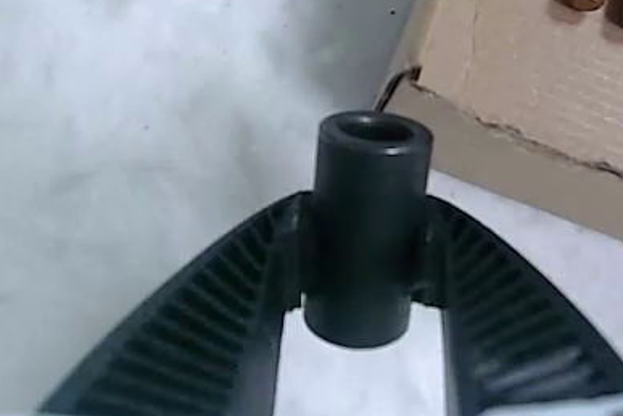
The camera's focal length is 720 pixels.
(1) For my lab report, what is the width of the sleeve near (x=369, y=186)? Answer in centimeters.
Solution: Approximately 2.0 cm
(2) How much length does the sleeve near (x=369, y=186) have? Answer in centimeters.
Solution: Approximately 4.2 cm
(3) Estimate depth: the sleeve near (x=369, y=186). Answer in centimeters.
Solution: Approximately 11.8 cm
